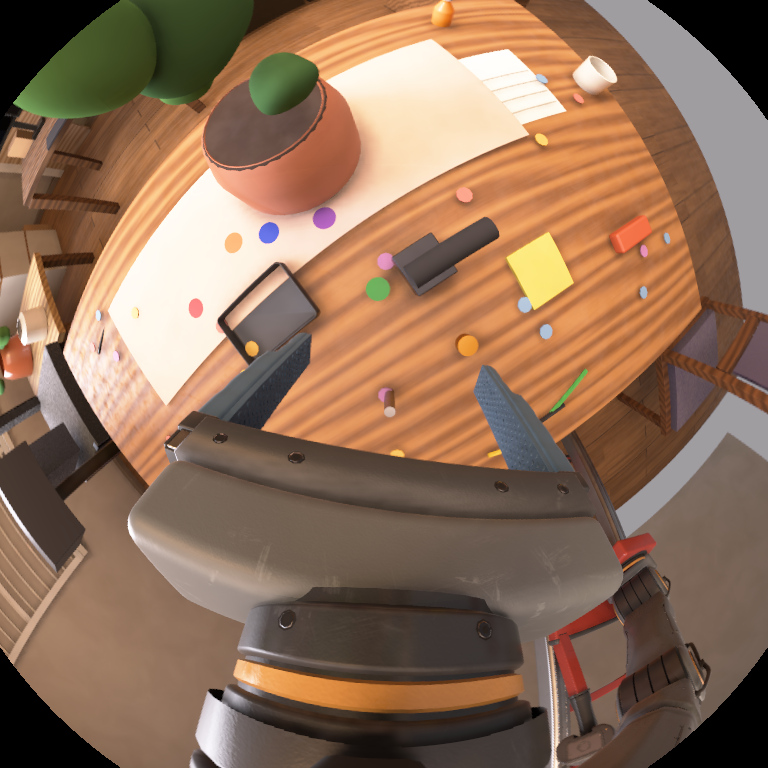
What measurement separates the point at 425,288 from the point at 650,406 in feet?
6.95

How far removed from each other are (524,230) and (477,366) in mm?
298

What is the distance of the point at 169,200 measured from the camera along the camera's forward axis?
1.357ft

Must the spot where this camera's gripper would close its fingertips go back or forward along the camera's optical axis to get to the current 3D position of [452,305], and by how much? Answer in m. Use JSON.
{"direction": "forward", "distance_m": 0.298}

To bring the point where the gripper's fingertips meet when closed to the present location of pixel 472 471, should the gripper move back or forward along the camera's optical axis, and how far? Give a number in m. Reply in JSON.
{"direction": "back", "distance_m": 0.130}

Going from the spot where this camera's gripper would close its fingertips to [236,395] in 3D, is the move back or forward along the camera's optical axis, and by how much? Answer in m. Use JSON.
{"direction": "back", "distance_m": 0.098}

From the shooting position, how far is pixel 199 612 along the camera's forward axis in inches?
56.68

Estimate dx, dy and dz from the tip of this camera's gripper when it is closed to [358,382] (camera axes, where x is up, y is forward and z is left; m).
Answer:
(-0.012, 0.352, 0.060)

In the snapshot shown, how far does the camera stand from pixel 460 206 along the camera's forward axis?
43.9cm

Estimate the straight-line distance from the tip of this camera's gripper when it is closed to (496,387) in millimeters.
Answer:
76

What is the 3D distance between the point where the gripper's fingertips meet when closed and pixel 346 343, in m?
0.34

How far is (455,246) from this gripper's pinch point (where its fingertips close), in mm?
130

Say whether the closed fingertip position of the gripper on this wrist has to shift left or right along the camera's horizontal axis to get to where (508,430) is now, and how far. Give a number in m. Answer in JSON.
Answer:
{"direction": "right", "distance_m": 0.060}

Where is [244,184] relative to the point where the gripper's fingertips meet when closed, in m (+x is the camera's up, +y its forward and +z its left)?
(0.269, 0.087, 0.208)

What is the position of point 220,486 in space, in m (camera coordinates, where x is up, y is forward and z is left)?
(-0.024, 0.055, 0.038)

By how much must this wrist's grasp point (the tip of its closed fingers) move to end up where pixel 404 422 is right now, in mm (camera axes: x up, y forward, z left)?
(-97, 382, -35)

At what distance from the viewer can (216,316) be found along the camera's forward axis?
1.657 feet

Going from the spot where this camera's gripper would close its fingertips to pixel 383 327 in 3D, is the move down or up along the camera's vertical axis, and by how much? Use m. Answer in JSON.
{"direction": "up", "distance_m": 0.091}

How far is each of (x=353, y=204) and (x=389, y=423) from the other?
0.44 metres

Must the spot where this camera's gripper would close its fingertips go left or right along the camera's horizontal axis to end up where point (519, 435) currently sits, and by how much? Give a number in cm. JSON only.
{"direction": "right", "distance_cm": 6.0}
